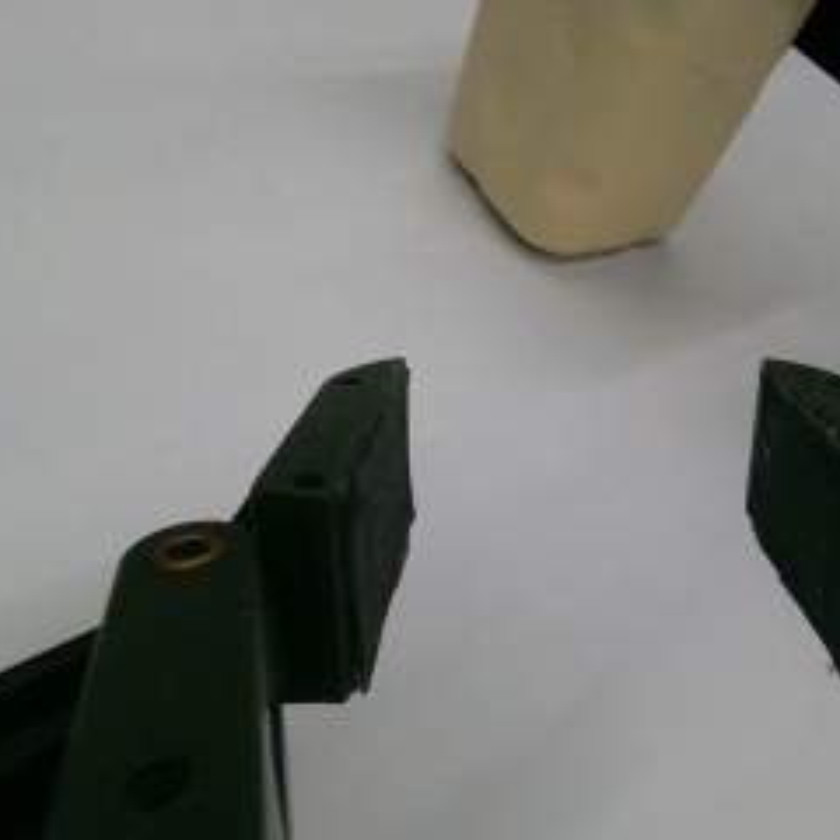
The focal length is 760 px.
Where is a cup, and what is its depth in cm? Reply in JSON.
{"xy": [603, 120], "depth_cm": 23.6}
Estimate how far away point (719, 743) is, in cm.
18.6
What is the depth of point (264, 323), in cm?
22.1
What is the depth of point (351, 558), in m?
0.08
